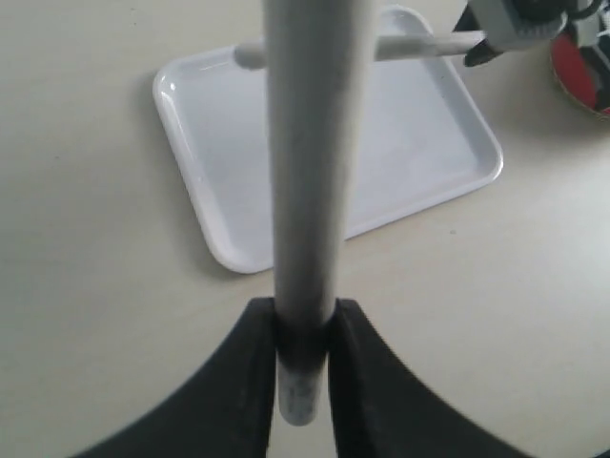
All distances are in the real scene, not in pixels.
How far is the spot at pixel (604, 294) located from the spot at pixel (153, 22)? around 44.2 cm
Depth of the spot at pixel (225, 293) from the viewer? around 34.4 cm
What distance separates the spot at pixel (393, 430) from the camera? around 6.5 cm
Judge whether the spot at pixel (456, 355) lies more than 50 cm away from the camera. nope
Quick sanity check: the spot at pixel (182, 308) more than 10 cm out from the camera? yep
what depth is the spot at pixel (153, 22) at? around 42.1 cm
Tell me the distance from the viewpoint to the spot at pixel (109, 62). around 40.2 cm
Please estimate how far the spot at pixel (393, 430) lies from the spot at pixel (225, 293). around 28.9 cm
